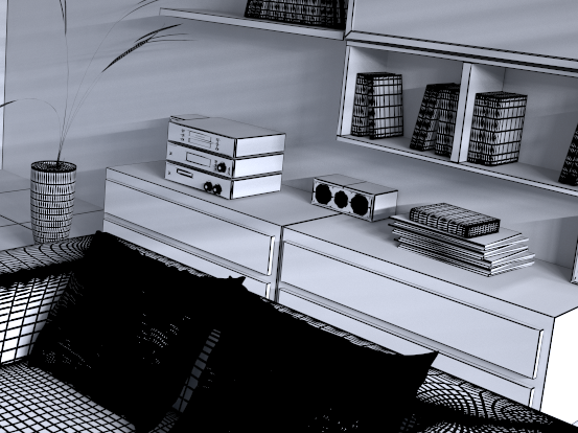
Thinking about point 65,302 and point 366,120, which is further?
point 366,120

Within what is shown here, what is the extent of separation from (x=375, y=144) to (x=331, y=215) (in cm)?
41

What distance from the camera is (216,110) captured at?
4.61 meters

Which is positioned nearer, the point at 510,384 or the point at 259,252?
the point at 510,384

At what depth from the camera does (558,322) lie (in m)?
3.01

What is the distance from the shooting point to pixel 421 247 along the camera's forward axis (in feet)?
11.4

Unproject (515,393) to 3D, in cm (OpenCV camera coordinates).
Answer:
(72, 56, 309)

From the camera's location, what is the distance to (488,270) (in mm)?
3314

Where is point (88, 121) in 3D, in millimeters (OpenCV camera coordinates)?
(-1179, -555, 5323)

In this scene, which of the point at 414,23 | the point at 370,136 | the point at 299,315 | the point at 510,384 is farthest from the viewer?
the point at 370,136

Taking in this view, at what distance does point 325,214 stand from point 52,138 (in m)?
2.37

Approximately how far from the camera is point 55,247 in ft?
9.21

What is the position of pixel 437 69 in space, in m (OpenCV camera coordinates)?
(0.60, -0.59, 3.74)

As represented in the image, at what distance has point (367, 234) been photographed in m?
3.68

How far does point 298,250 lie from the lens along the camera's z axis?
361 centimetres

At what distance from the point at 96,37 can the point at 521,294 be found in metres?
3.03

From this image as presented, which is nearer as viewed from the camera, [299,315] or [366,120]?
[299,315]

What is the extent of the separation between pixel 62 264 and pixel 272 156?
1594 mm

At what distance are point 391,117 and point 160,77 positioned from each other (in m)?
1.56

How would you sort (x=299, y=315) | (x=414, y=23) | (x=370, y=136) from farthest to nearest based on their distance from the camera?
(x=370, y=136) > (x=414, y=23) > (x=299, y=315)

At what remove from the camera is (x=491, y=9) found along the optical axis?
3.24m

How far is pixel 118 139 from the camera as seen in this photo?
5162mm

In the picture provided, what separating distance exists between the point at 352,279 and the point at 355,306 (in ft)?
0.33
